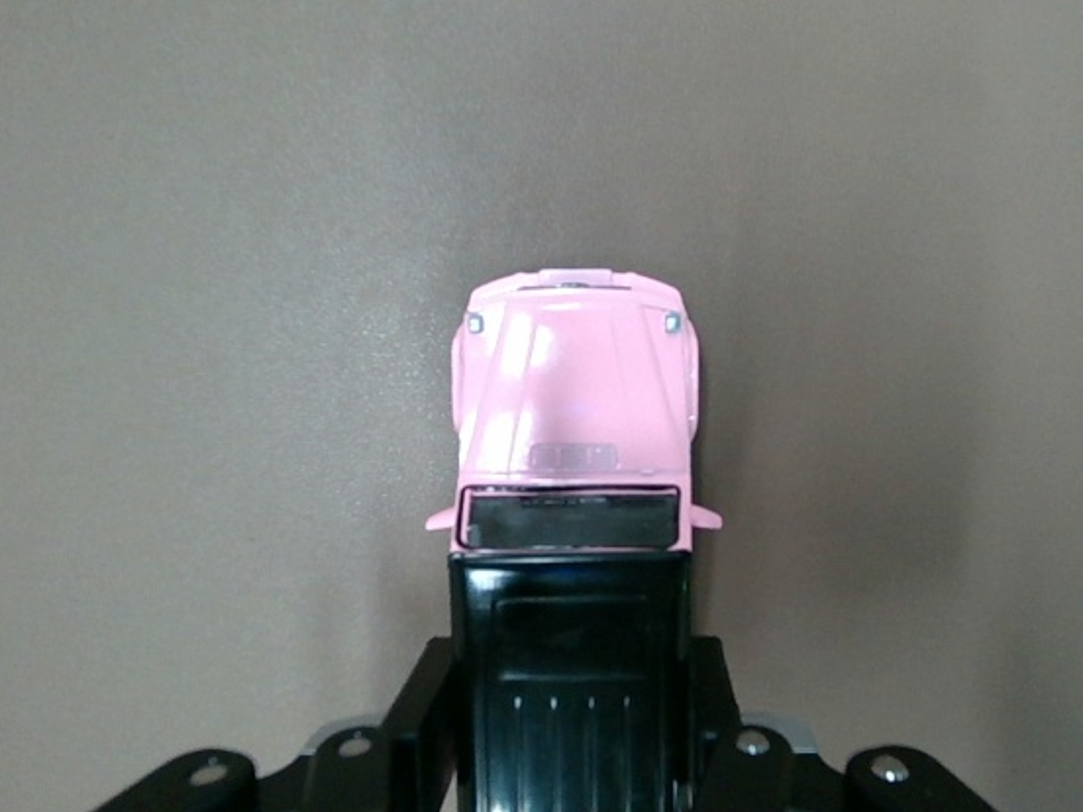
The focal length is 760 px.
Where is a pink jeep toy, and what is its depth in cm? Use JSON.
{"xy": [571, 359], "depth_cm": 15.5}
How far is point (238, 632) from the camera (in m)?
0.175
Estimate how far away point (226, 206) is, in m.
0.172
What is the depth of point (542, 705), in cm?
14.0
